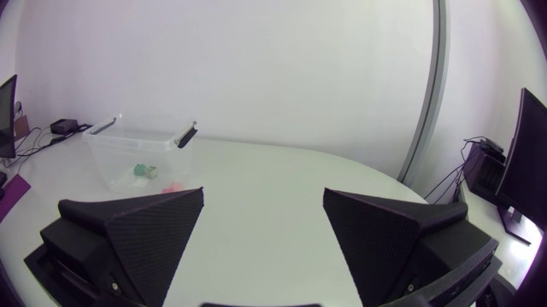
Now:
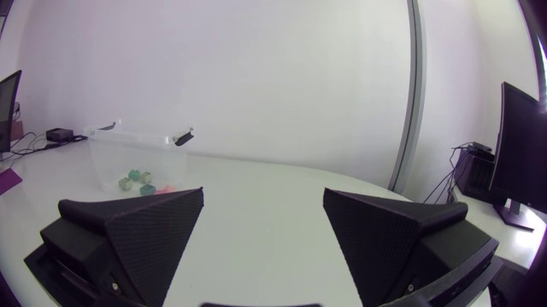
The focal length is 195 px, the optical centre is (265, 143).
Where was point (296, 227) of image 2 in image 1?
[302, 226]
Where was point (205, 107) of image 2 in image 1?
[210, 89]
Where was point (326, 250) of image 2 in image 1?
[329, 253]
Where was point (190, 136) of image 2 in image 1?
[193, 131]
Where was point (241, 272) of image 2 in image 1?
[247, 277]
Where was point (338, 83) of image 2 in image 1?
[352, 64]
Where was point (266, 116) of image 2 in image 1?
[275, 97]
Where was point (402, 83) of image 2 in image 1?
[419, 67]
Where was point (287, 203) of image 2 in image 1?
[295, 196]
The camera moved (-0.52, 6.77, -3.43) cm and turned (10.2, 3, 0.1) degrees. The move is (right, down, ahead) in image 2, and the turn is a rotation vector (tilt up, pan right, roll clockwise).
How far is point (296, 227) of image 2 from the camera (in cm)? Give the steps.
Same point in image 1: (302, 226)
Lens distortion: too large to triangulate
Depth ≈ 40.2 cm
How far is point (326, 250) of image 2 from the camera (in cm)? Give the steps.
Same point in image 1: (329, 253)
Lens distortion: too large to triangulate
Depth ≈ 33.0 cm
